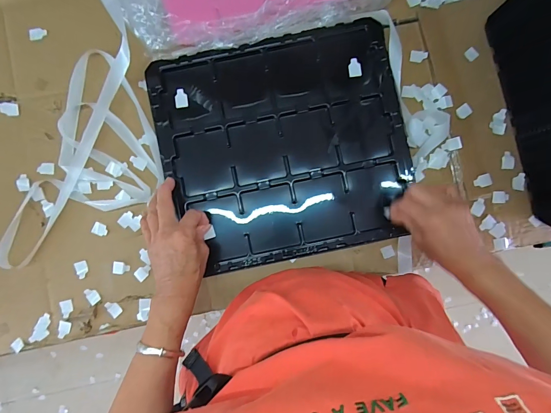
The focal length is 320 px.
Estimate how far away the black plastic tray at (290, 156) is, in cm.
49.3
